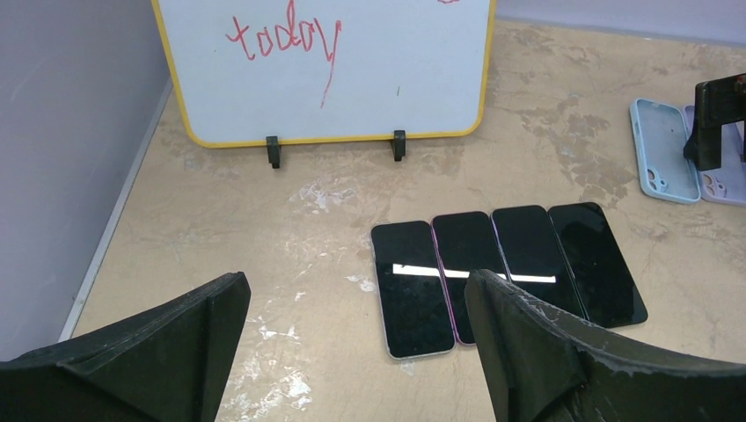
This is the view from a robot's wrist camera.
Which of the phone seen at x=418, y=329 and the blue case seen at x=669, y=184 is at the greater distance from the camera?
The more distant is the blue case.
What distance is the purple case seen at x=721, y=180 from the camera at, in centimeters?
Its depth is about 48.7 centimeters.
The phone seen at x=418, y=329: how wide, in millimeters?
Around 68 millimeters across.
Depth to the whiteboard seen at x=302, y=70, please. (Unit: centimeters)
It's about 41.0 centimeters away.
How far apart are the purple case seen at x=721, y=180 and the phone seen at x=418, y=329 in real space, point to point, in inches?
Somewhere around 17.7 inches.
